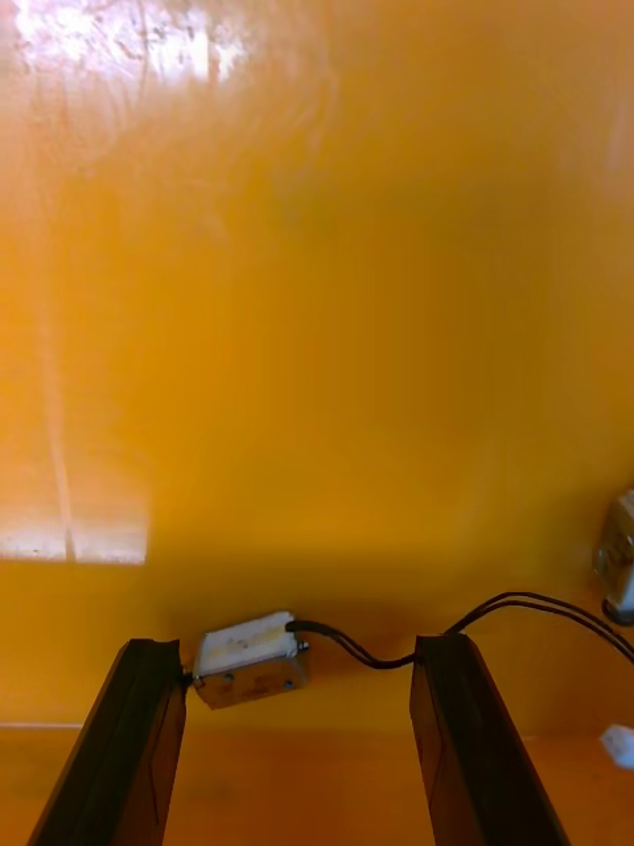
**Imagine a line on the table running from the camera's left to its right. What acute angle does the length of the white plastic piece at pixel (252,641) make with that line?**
16°.

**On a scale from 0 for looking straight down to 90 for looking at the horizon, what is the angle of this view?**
28°.

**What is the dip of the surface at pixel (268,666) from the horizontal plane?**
5°.

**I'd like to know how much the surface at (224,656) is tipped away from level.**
76°.

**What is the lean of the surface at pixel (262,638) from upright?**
17°.

